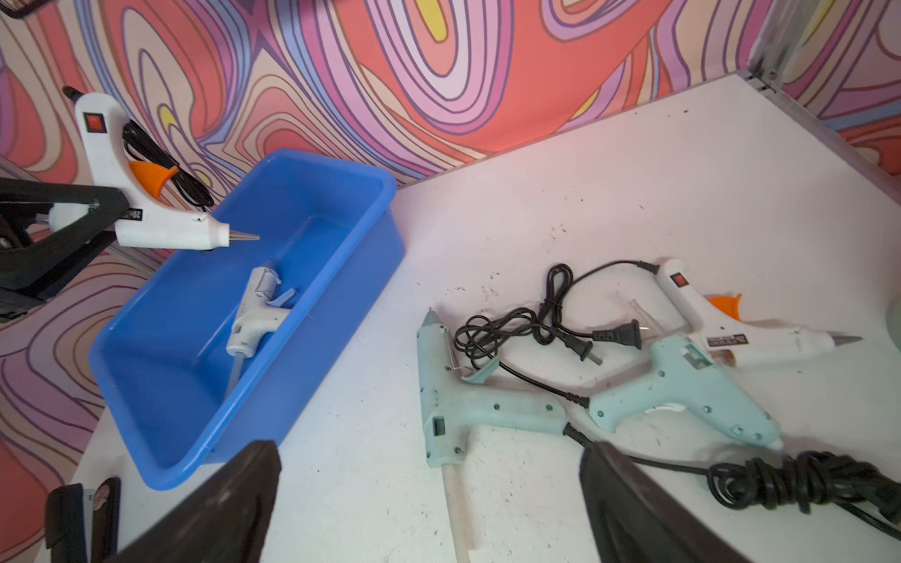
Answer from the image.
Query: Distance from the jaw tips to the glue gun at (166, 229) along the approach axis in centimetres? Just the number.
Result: 18.4
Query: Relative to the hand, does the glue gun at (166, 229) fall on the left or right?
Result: left
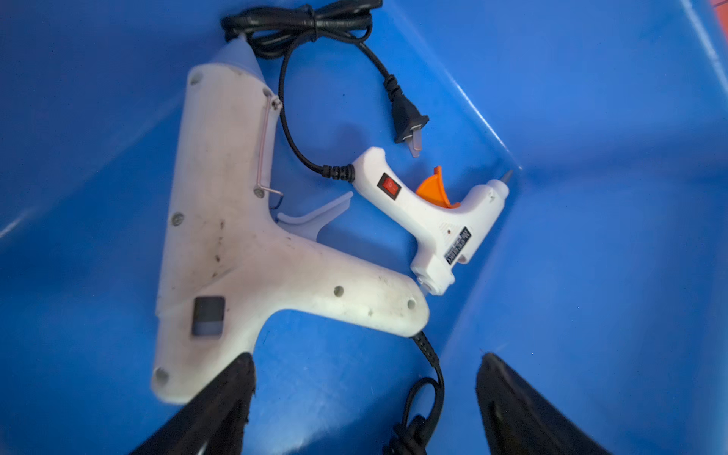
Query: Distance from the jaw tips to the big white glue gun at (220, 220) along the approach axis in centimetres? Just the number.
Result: 3.8
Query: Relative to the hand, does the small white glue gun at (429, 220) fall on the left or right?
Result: right
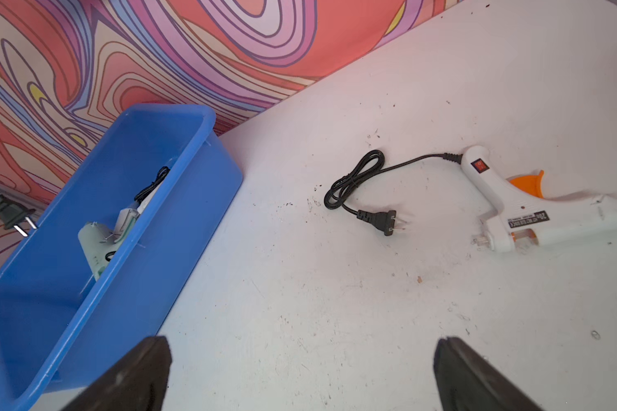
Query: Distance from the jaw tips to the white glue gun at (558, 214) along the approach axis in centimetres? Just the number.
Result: 14.9
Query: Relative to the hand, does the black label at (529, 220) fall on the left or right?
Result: right
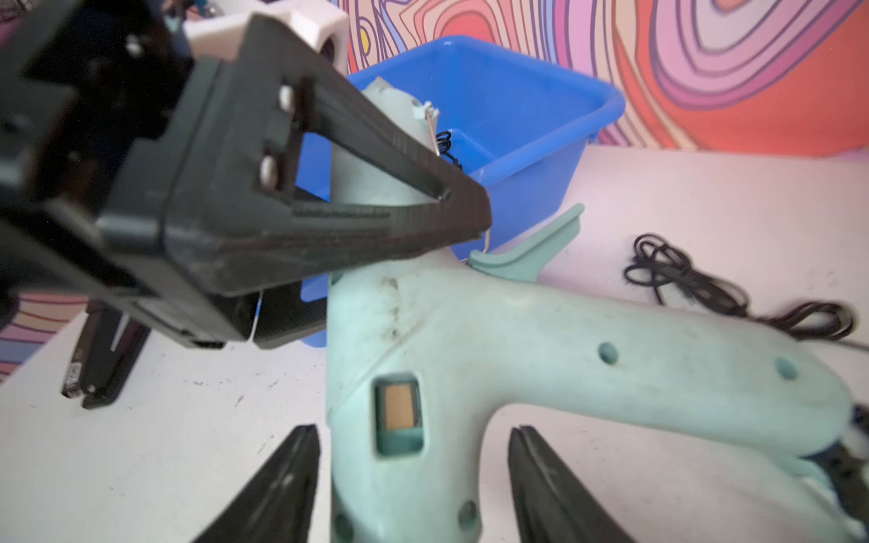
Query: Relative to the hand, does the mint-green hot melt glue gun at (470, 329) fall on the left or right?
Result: right
